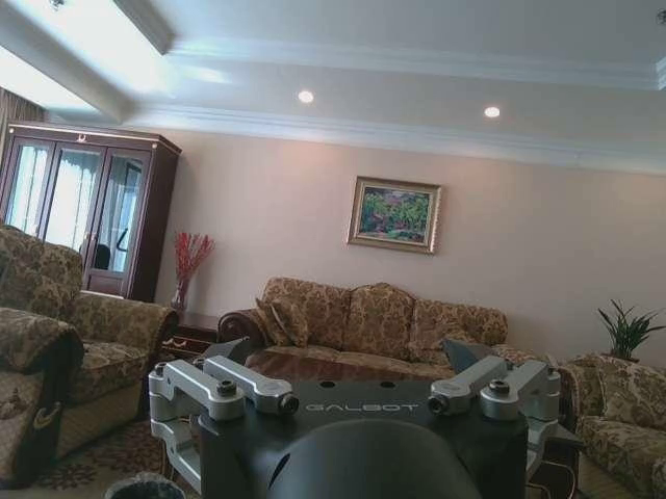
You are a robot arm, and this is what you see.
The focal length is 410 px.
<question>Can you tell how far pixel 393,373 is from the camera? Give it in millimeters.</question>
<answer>I'd estimate 2388 millimeters.</answer>
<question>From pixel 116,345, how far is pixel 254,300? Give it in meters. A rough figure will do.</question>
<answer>About 1.68 meters, straight-line.</answer>
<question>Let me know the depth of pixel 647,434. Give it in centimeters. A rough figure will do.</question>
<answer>Depth: 192 centimeters.</answer>
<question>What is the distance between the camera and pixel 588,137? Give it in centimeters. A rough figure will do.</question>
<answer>That's 357 centimeters.</answer>
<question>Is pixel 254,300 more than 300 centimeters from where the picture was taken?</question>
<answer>yes</answer>
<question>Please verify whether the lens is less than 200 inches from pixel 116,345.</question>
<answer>yes</answer>
